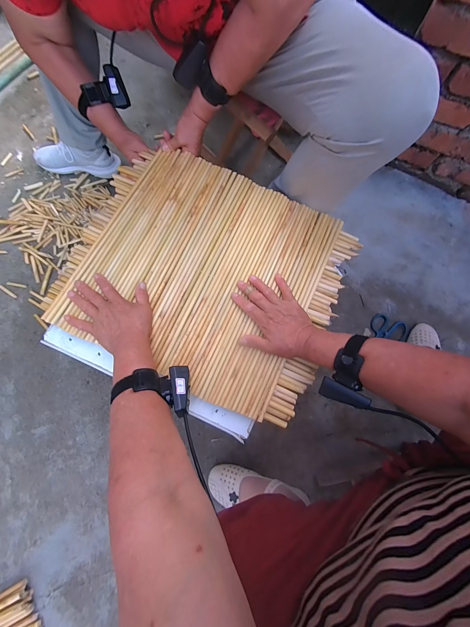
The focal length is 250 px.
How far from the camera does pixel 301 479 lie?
61.6cm

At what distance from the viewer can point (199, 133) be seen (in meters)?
0.52

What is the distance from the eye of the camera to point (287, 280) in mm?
480

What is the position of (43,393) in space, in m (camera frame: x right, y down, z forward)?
(-0.520, 0.218, 0.674)

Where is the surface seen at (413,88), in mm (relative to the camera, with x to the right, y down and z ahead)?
(223, -281, 310)

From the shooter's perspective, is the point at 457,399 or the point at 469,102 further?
the point at 469,102

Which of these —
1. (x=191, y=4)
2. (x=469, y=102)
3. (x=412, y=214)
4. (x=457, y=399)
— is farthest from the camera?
(x=412, y=214)

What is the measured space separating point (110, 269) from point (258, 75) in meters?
0.46

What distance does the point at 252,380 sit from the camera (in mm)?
434

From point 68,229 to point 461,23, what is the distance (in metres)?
1.11

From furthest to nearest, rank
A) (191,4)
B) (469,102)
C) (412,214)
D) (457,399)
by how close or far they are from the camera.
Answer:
(412,214) > (469,102) > (191,4) > (457,399)

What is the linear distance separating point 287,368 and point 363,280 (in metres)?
0.49

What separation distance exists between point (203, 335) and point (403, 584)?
0.36 metres

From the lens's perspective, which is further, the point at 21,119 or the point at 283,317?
the point at 21,119

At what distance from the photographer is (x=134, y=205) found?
1.671 ft

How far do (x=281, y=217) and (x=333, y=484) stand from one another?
0.65 metres

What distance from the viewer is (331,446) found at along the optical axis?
0.65 m

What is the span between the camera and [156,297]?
463 mm

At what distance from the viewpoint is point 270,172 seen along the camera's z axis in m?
0.86

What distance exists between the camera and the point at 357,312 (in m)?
0.74

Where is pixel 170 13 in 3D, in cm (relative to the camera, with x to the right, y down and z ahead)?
(-9.3, -43.1, 35.8)

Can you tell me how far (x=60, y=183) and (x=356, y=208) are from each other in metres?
0.98

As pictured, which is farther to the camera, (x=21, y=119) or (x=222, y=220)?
(x=21, y=119)
